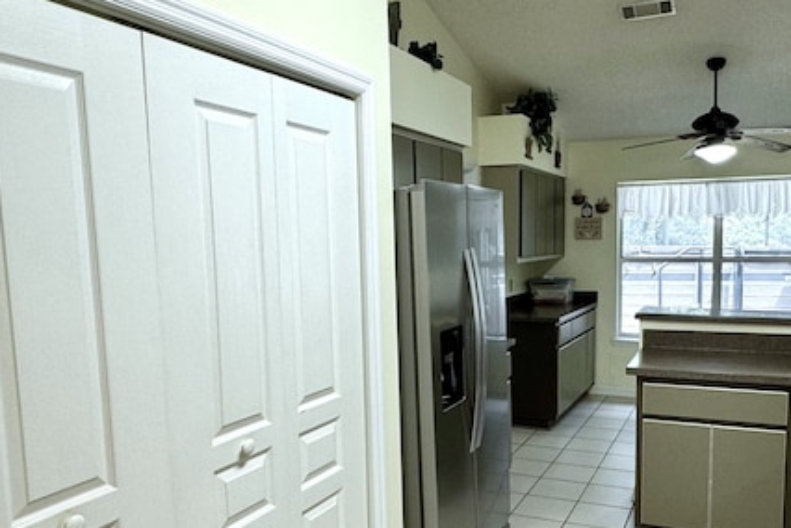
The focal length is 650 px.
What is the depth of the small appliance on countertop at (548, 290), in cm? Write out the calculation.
Opposite edges: (529, 290), (573, 290)
Real size ≈ 39.6 cm
Size in pixels = 573 − 529 = 44 px
Depth = focal length × real size ÷ size in pixels = 650 × 39.6 ÷ 44 = 585.0 cm
